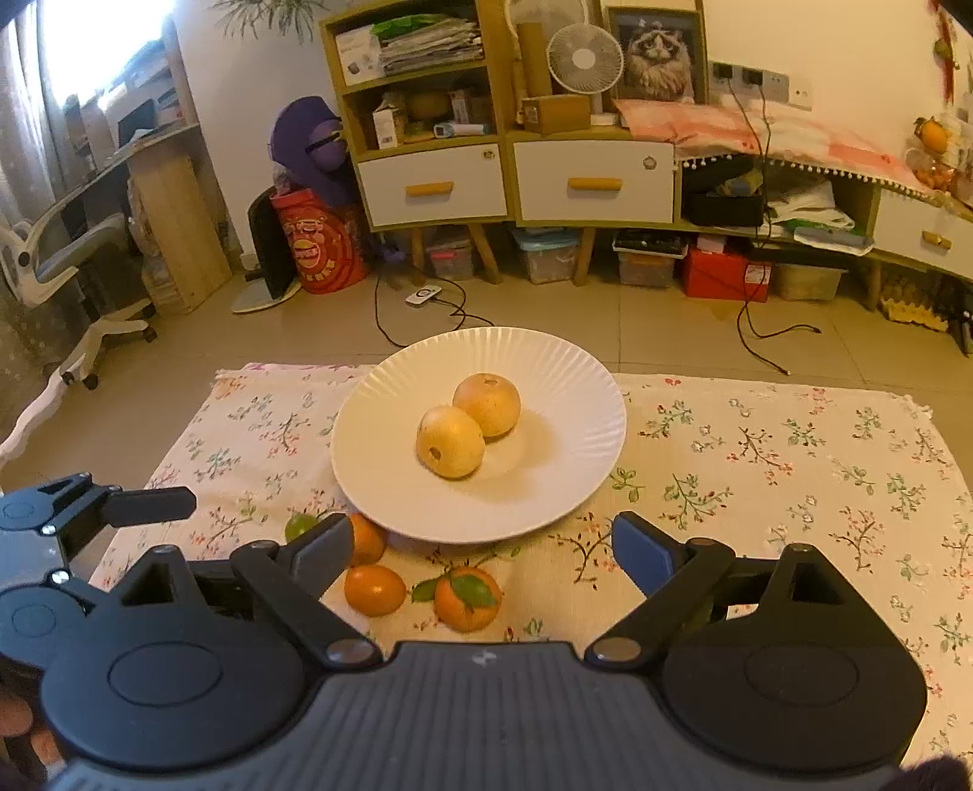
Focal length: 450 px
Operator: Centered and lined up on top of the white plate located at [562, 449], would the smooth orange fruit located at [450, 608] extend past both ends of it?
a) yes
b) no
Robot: b
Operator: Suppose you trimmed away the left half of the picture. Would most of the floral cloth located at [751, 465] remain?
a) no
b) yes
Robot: b
